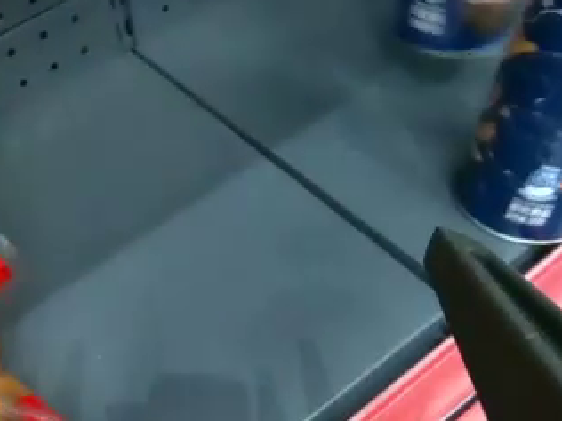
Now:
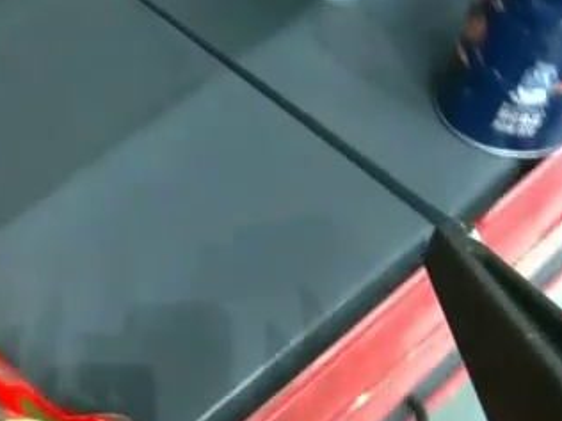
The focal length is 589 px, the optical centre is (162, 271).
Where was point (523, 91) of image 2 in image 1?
[532, 189]
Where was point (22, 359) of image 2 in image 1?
[74, 415]
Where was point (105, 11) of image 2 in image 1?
[154, 102]
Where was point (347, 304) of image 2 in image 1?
[370, 376]
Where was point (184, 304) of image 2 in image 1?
[219, 370]
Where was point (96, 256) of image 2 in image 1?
[141, 323]
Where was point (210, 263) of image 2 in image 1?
[244, 333]
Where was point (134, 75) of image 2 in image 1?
[178, 160]
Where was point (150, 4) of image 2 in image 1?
[194, 97]
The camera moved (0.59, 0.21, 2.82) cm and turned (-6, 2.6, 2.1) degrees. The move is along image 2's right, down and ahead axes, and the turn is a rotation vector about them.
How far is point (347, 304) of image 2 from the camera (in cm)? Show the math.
Match in image 1: (370, 376)
Lens distortion: small
Corrected for the turn = (370, 376) rotated by (6, -2.6, -2.1) degrees = (341, 305)
Shift in x = 341 - 347 = -6 px, too small to triangulate
Depth by eye ~ 24.0 cm
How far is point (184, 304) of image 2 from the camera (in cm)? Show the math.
Match in image 1: (219, 370)
Lens distortion: small
Corrected for the turn = (219, 370) rotated by (6, -2.6, -2.1) degrees = (194, 306)
Shift in x = 194 - 184 = 10 px
Pixels from centre = 194 - 162 = 32 px
Depth = (focal length * move right - pixels from centre * move ahead) / shift = (589 * 0.59 - 32 * 2.82) / 10 = (347.51 - 90.24) / 10 = 257.27 / 10 = 25.7 cm
